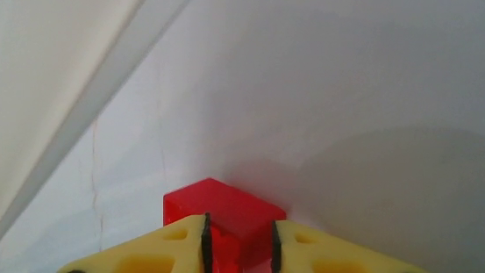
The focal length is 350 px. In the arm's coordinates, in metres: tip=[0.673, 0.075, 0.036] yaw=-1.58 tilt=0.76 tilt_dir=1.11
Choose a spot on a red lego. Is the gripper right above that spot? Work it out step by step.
Red lego: pixel (223, 208)
Where the gripper would land: (243, 234)
Offset right in the image: about -0.011 m
Offset up in the image: about 0.003 m
Image right, in the arm's axes = (cos(yaw), sin(yaw)) = (cos(-1.58), sin(-1.58)) = (-0.009, -1.000)
Image up, in the arm's axes = (-sin(yaw), cos(yaw)) = (1.000, -0.009)
Move = offset right * image right + offset up * image up = -0.011 * (-0.009, -1.000) + 0.003 * (1.000, -0.009) = (0.003, 0.011) m
New position = tip + move = (0.673, 0.075) + (0.003, 0.011) = (0.676, 0.086) m
Length of the move = sqrt(0.003^2 + 0.011^2) = 0.011 m
Lined up (within 0.02 m)? 0.011 < 0.02, so yes
